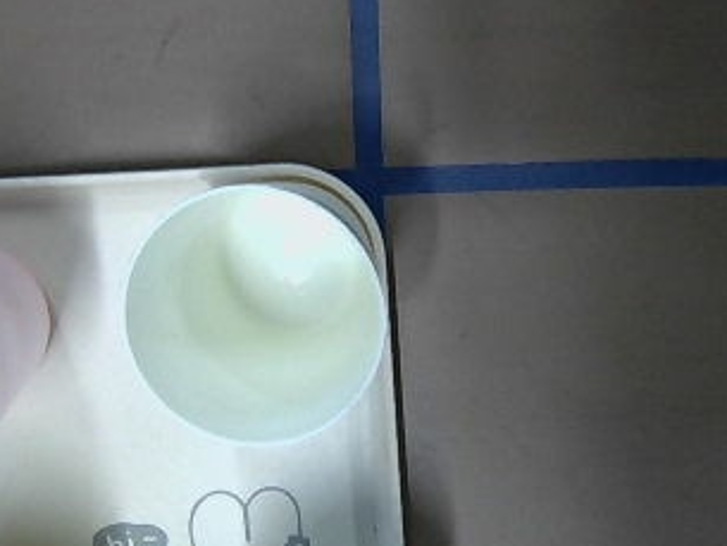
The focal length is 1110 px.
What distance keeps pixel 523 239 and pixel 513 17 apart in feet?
0.259

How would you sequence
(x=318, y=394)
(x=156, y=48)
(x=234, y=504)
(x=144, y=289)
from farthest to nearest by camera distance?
(x=234, y=504)
(x=156, y=48)
(x=318, y=394)
(x=144, y=289)

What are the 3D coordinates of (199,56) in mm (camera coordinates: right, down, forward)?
(-58, -76, 389)

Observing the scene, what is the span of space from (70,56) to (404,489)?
199 millimetres

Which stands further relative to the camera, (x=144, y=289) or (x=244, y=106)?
(x=244, y=106)

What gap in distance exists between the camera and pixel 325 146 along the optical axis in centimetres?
39.4

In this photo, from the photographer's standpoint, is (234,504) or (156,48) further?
(234,504)

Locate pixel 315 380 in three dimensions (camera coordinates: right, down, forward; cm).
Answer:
(-1.6, 3.6, 37.6)

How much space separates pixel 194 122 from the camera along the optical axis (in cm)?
39.5

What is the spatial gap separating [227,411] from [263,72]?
0.120 meters

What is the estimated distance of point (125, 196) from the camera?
40.1 centimetres

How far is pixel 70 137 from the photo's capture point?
399 mm

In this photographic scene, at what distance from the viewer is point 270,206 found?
1.305ft

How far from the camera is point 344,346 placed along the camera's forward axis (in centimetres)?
38.6

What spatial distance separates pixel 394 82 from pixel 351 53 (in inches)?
0.71

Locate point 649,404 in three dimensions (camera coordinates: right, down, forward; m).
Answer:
(0.106, 0.048, 0.405)

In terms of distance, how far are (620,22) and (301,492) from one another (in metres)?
0.208

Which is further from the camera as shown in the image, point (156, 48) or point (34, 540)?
point (34, 540)

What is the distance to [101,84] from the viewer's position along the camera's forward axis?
394 millimetres

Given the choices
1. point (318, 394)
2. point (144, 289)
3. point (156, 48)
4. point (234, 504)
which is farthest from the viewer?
point (234, 504)

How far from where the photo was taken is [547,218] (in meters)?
0.393

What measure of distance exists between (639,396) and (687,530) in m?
0.056

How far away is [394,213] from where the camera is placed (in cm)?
39.7
